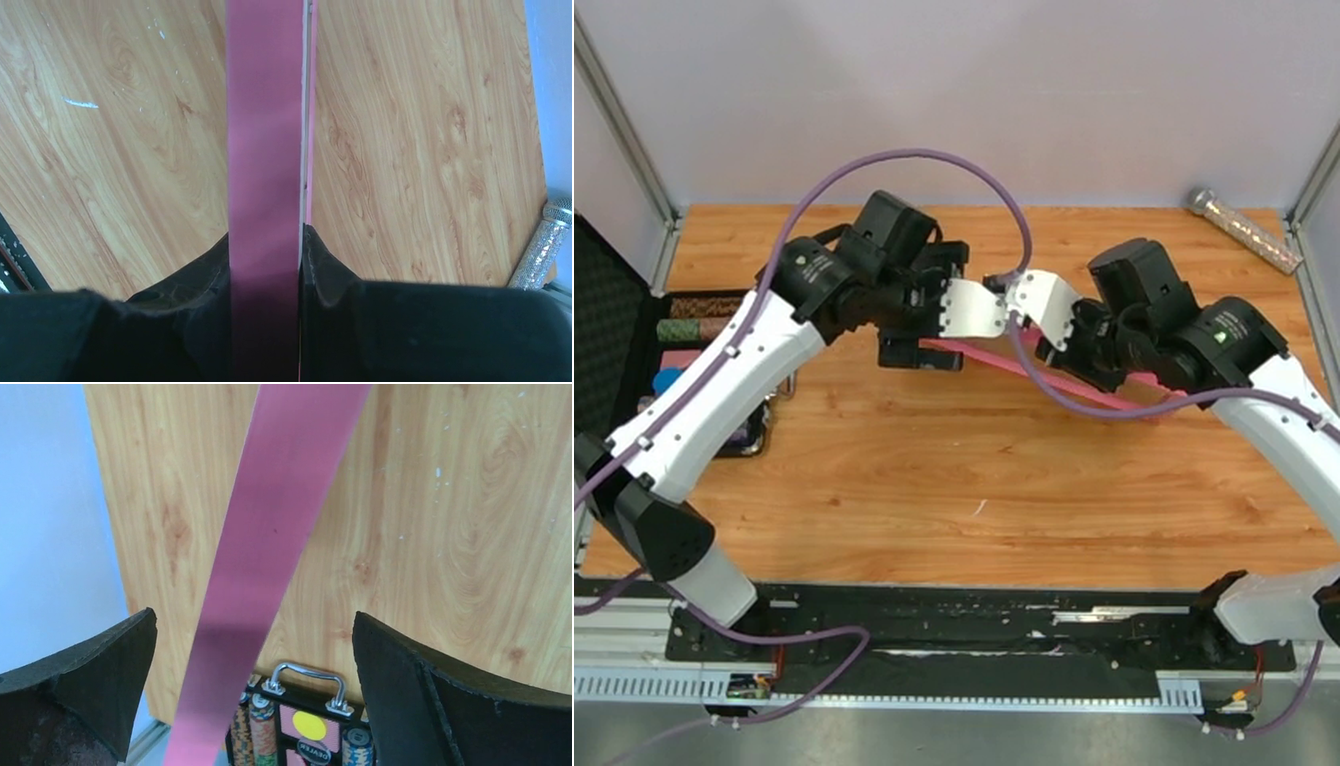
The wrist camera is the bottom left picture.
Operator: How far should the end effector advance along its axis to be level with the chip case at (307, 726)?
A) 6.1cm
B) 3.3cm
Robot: A) 6.1cm
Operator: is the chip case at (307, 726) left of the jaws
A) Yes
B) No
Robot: B) No
